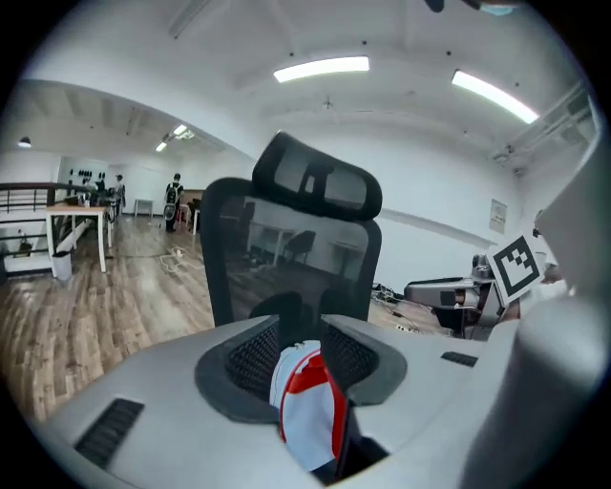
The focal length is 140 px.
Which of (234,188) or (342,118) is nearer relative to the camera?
(234,188)

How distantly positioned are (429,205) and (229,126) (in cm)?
389.4

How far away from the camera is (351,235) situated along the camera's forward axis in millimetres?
414

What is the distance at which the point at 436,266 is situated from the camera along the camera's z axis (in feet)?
6.53

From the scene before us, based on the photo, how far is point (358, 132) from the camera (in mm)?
2274

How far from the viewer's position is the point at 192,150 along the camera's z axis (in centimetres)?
418.7

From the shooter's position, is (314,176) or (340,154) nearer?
(314,176)

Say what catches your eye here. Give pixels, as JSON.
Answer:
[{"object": "bag", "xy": [310, 421]}]

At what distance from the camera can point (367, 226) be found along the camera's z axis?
0.44m

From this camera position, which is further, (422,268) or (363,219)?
(422,268)

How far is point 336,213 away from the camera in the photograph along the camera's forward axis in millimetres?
388

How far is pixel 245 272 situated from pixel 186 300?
150.4 cm

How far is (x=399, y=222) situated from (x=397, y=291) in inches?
50.27

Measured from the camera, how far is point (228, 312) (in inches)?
10.23

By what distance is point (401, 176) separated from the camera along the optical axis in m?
2.10

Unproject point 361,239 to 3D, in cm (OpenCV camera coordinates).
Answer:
(17.7, -1.6, 43.0)

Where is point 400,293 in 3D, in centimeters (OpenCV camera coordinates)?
(178.7, 91.7, 231.1)

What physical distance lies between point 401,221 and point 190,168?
7091mm
